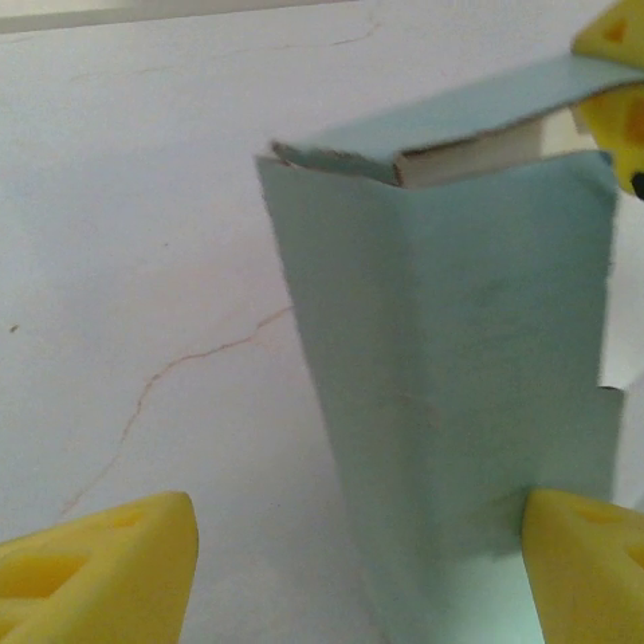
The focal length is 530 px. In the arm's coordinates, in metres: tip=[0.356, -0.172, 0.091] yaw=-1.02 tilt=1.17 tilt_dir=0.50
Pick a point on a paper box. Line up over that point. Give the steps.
Paper box: at (458, 377)
Going straight down, the gripper lands at: (327, 617)
Offset right in the image ≈ 0.011 m
Offset up in the image ≈ 0.011 m
Image right, in the arm's axes = (cos(yaw), sin(yaw)) = (cos(-1.02), sin(-1.02)) = (0.523, -0.852)
Image up, in the arm's axes = (-sin(yaw), cos(yaw)) = (0.852, 0.523)
Move = offset right × image right + offset up × image up = 0.011 × (0.523, -0.852) + 0.011 × (0.852, 0.523) = (0.015, -0.004) m
Goal = tip + move = (0.356, -0.172) + (0.015, -0.004) = (0.371, -0.176) m
Distance to move = √(0.015² + (-0.004)²) = 0.016 m
Already lined up (within 0.02 m)? 0.016 < 0.02, so yes
